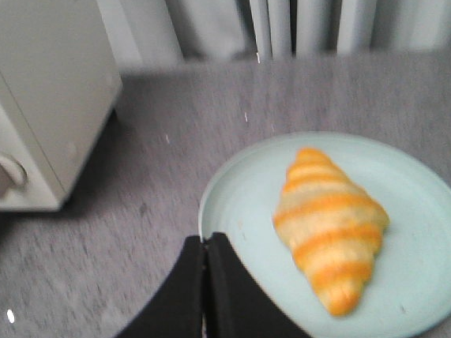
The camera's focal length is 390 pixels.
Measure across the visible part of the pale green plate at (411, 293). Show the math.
Physical size: about 20.3 cm
Opposite edges: (253, 145), (442, 319)
Apparent size = sqrt((442 - 253)^2 + (319 - 145)^2) = 257 px
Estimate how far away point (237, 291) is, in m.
0.08
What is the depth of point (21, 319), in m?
0.30
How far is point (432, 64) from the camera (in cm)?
48.6
